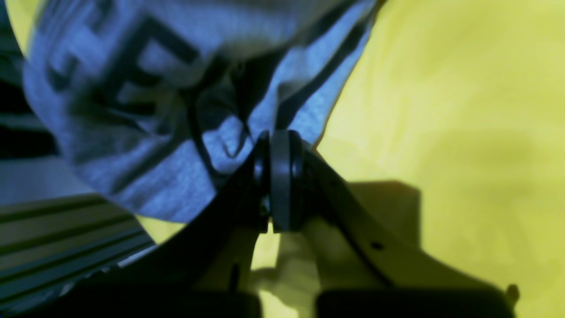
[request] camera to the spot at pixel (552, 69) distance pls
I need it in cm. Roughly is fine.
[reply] 11 cm
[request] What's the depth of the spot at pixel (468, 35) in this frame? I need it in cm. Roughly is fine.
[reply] 12 cm
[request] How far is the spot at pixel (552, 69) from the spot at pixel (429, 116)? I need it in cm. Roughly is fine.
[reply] 5 cm
